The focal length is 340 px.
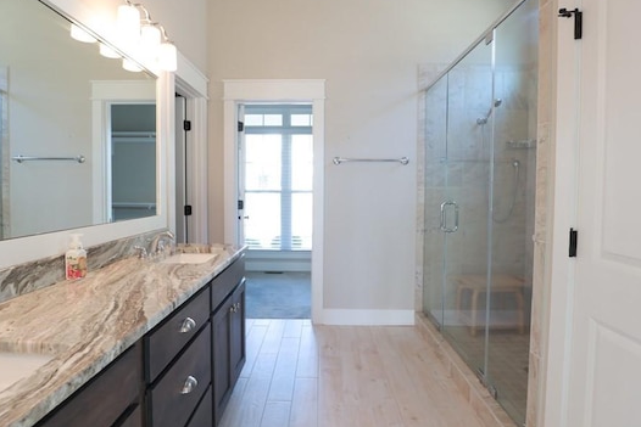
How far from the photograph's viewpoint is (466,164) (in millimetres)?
2641

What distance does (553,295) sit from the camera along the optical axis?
135 centimetres

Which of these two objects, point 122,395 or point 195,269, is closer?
point 122,395

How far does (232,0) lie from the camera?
2.98 m

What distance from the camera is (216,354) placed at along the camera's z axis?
1.62 metres

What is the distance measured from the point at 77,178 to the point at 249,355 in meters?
1.73

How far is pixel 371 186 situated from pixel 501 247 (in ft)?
3.84

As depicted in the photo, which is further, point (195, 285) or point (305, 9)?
point (305, 9)

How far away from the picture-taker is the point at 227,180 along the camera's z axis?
3.05 meters

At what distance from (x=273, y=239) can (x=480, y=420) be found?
12.2 ft

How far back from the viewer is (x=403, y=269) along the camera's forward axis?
10.4 ft

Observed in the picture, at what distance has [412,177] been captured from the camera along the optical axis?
3.12 m

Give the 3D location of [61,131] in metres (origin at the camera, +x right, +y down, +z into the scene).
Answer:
(-1.08, -0.34, 1.37)

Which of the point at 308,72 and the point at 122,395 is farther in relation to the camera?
the point at 308,72

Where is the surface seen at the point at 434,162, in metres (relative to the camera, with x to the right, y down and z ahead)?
(1.00, -0.46, 3.01)

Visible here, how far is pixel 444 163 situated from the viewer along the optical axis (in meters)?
2.90

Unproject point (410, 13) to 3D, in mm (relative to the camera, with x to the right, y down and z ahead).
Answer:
(802, -1800, 3021)

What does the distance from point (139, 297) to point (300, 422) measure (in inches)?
47.4

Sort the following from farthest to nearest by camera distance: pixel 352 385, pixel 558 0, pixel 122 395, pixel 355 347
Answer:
pixel 355 347
pixel 352 385
pixel 558 0
pixel 122 395

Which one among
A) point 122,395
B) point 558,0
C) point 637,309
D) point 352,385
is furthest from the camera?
point 352,385

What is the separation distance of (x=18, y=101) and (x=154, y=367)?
1.05 metres

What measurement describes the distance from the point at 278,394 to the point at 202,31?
2.92 meters

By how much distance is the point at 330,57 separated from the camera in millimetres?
3038
